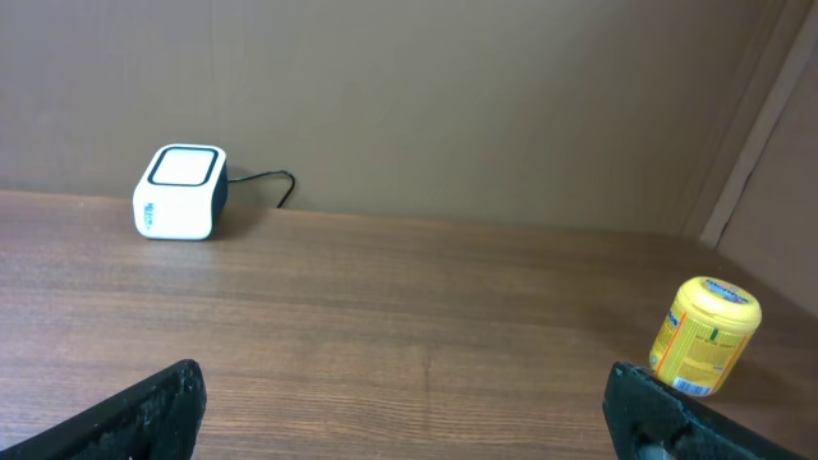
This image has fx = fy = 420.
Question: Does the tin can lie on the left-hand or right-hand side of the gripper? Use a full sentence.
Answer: In this image, the tin can sits on the gripper's right.

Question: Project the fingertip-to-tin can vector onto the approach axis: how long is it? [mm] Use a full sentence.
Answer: Ignoring sideways offset, the tin can is ahead of the fingertips along the tool axis by 190mm.

